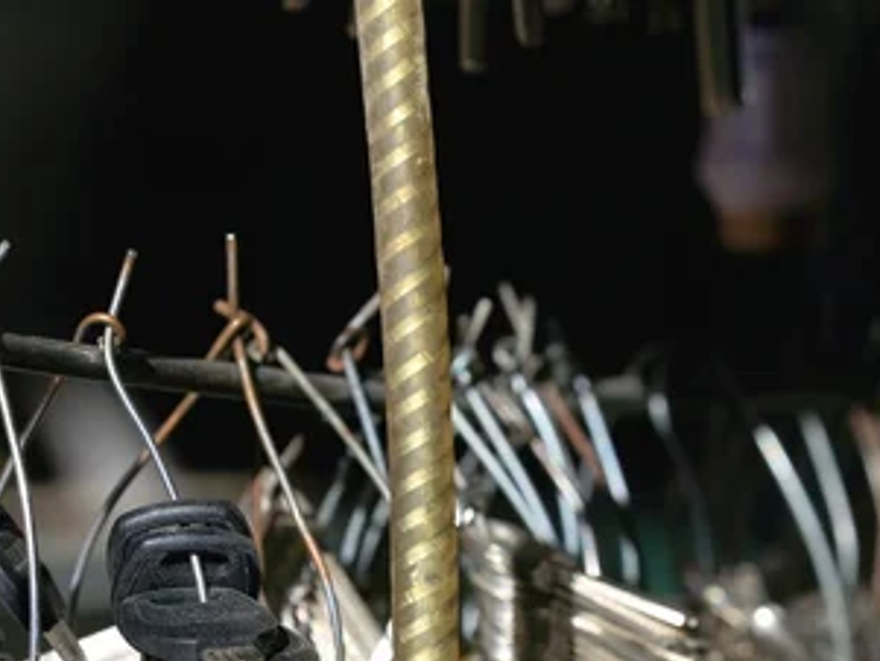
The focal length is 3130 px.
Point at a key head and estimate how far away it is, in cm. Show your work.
Position in the image: (197, 624)
Edge pixels: (118, 624), (282, 627)
Size in the image = √((282 − 118)² + (627 − 624)²) = 164 px
Actual size ≈ 2.6 cm
Distance = focal length × actual size / size in the image = 3130 × 2.6 / 164 = 49.6 cm
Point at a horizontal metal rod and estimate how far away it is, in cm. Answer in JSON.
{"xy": [188, 372], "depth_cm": 55.7}
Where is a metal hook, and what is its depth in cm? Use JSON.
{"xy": [21, 492], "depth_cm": 50.2}
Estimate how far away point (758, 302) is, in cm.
78.1
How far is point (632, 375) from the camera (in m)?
0.738
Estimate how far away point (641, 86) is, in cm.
74.6
